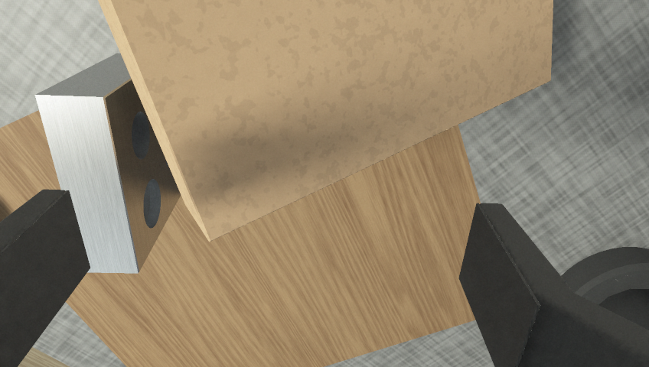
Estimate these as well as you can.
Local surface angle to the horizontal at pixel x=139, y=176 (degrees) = 90
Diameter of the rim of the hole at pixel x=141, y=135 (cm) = 2.1
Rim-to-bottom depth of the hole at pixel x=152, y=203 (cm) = 0.5
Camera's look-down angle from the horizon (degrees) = 62
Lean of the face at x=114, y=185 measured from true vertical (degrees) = 90
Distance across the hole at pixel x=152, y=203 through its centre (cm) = 2.4
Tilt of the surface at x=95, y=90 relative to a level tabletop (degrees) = 90
